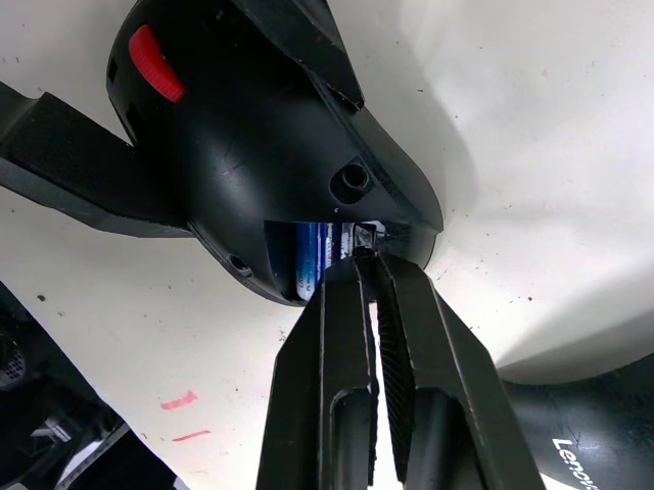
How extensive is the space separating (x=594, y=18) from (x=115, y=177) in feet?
0.41

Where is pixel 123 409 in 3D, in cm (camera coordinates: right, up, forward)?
(-10.4, -8.6, 20.3)

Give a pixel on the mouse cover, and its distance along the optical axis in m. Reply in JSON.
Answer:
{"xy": [581, 429], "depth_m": 0.121}

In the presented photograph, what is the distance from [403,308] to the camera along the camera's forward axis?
7.2 centimetres

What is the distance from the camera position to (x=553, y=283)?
128 mm

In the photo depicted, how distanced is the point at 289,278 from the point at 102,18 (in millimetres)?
95

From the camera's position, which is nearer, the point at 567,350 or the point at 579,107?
the point at 579,107

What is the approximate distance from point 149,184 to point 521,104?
0.10 meters

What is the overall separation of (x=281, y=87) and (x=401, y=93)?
41 millimetres

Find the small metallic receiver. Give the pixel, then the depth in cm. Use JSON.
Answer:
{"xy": [362, 237], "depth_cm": 11.0}

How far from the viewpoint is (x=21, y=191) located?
3.34 inches

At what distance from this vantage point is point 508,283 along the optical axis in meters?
0.13

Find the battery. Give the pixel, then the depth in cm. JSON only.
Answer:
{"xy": [313, 260], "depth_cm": 11.4}

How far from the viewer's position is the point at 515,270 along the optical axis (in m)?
0.13

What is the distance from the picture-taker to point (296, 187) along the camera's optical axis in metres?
0.09

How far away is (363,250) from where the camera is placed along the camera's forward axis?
110 mm

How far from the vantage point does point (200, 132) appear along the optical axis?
0.09 m

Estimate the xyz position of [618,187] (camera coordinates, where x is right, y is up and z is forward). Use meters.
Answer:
(0.083, 0.015, 0.111)

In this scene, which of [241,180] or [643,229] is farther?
[643,229]

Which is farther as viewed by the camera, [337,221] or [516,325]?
[516,325]
